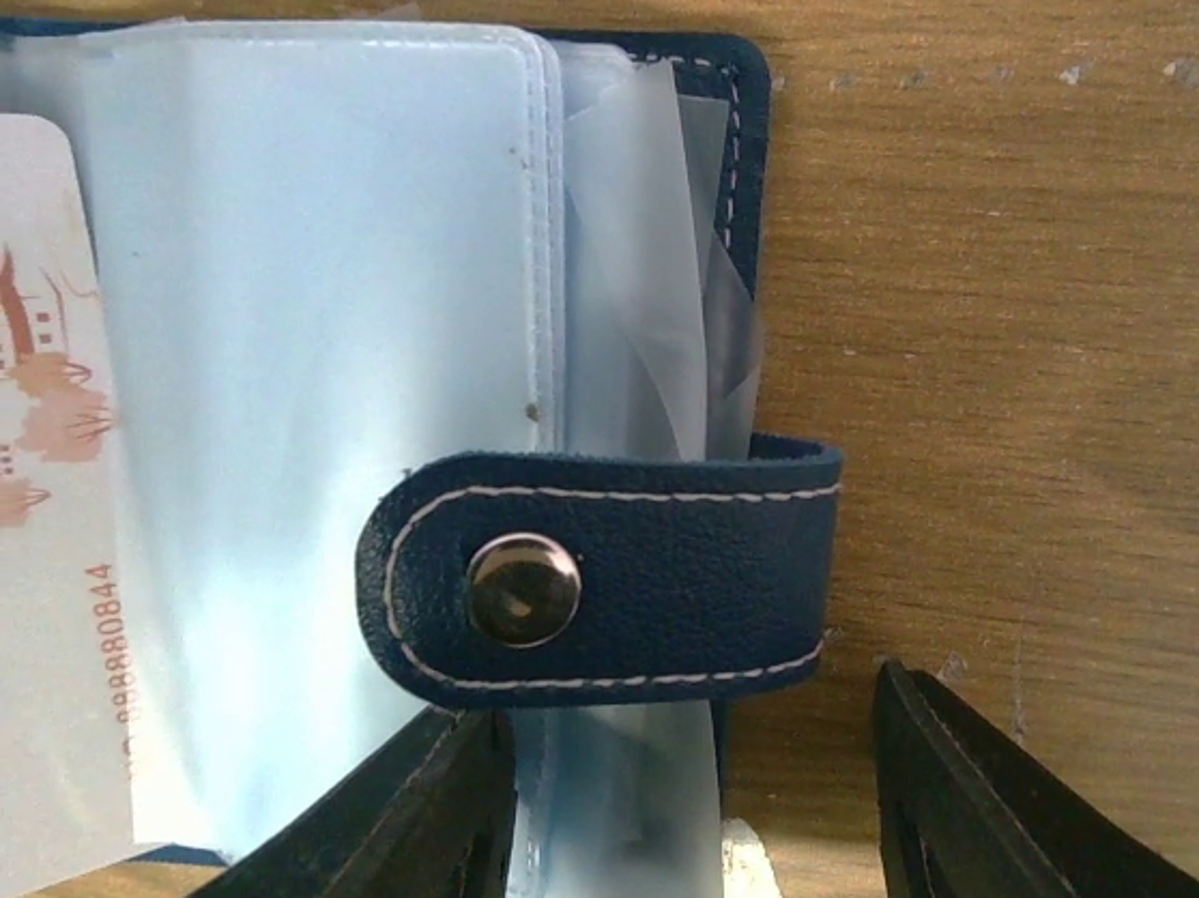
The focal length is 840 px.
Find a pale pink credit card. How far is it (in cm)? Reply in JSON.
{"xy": [69, 688], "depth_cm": 9.0}
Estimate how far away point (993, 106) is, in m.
0.085
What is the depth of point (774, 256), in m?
0.090
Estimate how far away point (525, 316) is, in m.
0.082
